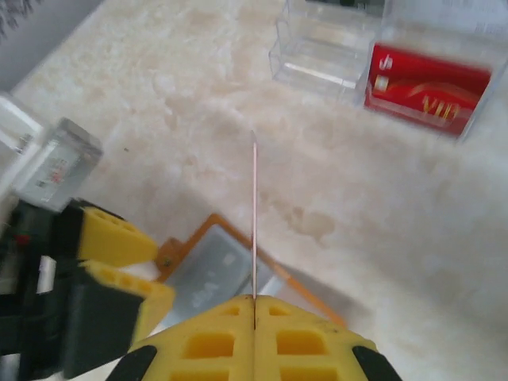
The object referred to as the red VIP card is roughly 87 millimeters long.
Side to side, the width of the red VIP card is about 54 millimeters.
